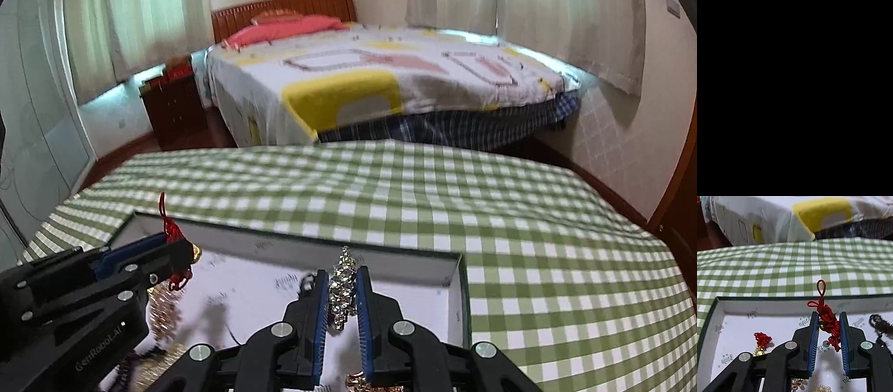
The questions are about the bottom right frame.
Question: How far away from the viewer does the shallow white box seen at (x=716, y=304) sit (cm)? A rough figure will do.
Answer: Approximately 20 cm.

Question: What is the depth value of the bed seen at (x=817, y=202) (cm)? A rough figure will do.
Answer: The bed seen at (x=817, y=202) sits about 37 cm away.

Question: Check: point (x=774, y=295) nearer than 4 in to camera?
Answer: nope

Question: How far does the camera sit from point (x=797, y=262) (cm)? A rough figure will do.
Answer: 30 cm from the camera.

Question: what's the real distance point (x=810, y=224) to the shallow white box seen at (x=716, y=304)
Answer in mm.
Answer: It comes to 302 mm.

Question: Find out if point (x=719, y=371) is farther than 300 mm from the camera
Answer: nope

